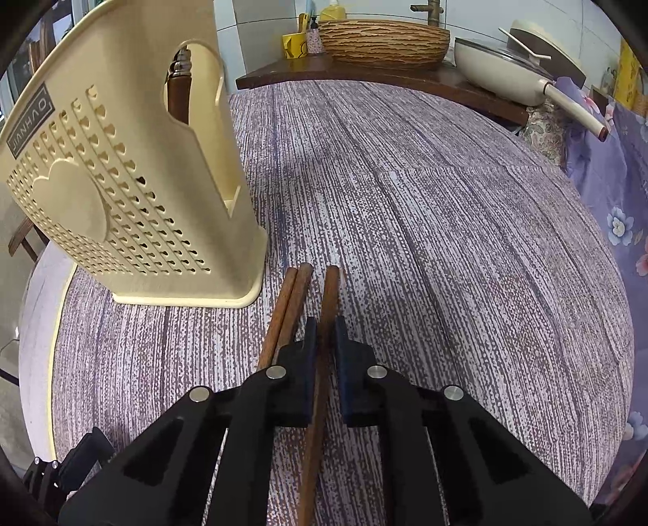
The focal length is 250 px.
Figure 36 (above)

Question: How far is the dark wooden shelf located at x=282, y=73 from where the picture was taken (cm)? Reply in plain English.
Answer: Looks like 51.7 centimeters.

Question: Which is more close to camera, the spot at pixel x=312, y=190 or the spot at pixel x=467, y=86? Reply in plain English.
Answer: The spot at pixel x=312, y=190 is closer.

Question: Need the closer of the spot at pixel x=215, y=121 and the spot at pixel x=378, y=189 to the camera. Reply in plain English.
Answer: The spot at pixel x=215, y=121 is nearer.

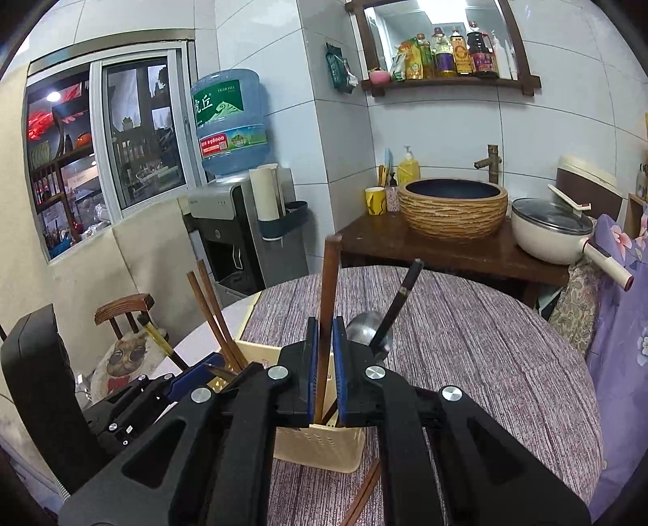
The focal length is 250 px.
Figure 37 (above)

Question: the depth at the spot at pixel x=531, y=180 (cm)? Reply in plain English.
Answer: Looks like 70.7 centimeters.

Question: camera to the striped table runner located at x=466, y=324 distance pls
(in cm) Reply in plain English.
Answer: It's 39.3 centimeters away.

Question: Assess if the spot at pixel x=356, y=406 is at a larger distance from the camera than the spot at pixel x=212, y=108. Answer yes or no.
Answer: No.

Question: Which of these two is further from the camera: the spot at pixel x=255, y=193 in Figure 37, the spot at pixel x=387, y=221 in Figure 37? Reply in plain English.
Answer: The spot at pixel x=387, y=221 in Figure 37 is more distant.

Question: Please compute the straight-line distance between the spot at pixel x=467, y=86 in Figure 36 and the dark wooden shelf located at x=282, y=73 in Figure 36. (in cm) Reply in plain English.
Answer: About 47.4 centimeters, straight-line.

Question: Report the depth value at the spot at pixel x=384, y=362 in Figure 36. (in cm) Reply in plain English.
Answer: Somewhere near 11.7 centimeters.

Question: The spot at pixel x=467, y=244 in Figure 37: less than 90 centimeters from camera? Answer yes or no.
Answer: Yes.

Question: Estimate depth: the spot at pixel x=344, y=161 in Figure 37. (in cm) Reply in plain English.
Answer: The depth is 88.9 centimeters.

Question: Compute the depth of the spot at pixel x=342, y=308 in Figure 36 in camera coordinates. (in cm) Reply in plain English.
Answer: About 13.7 centimeters from the camera.

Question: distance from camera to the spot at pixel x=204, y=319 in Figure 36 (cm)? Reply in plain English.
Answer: It's 13.7 centimeters away.

